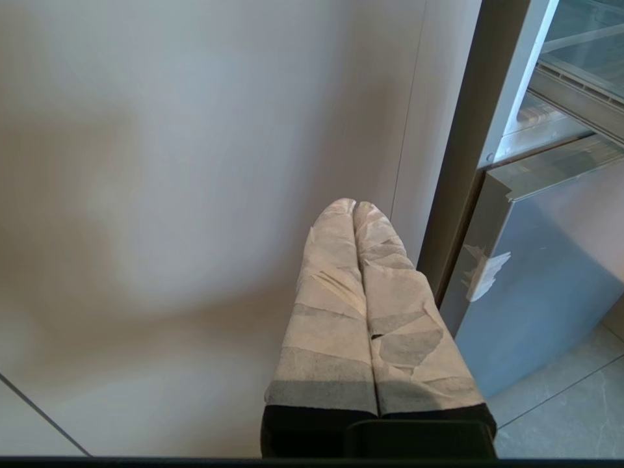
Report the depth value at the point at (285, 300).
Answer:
55.3 cm.
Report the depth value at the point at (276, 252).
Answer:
48.4 cm.
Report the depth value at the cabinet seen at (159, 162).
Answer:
34.6 cm.
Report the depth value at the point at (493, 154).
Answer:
52.5 cm.
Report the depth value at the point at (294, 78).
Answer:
35.6 cm.
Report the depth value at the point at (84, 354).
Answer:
44.4 cm.
